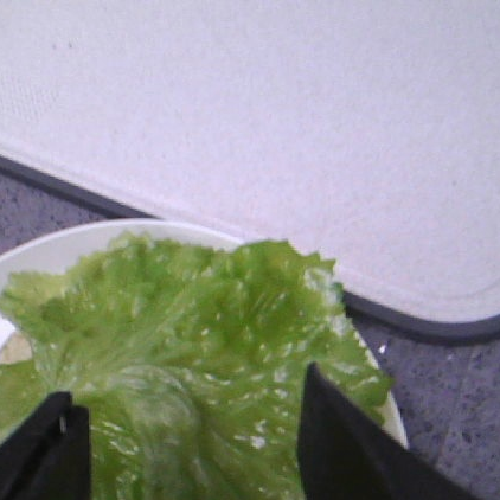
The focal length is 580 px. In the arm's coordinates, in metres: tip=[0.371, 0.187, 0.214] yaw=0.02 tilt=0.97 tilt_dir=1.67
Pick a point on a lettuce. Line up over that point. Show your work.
Lettuce: pixel (183, 391)
Going straight down, the gripper lands at: (215, 495)
Gap right in the picture ≈ -0.008 m
Gap up in the picture ≈ 0.027 m
Picture right, in the arm's axes = (cos(yaw), sin(yaw)) = (cos(0.02), sin(0.02)) = (1.000, 0.020)
Picture up, in the arm's axes = (-sin(yaw), cos(yaw)) = (-0.020, 1.000)
Move = gap right × picture right + gap up × picture up = -0.008 × (1.000, 0.020) + 0.027 × (-0.020, 1.000) = (-0.009, 0.027) m
Target = tip + move = (0.371, 0.187) + (-0.009, 0.027) = (0.362, 0.214) m
Length of the move = √((-0.009)² + 0.027²) = 0.028 m
Lined up before the move (within 0.02 m)? 0.028 ≥ 0.02, so no
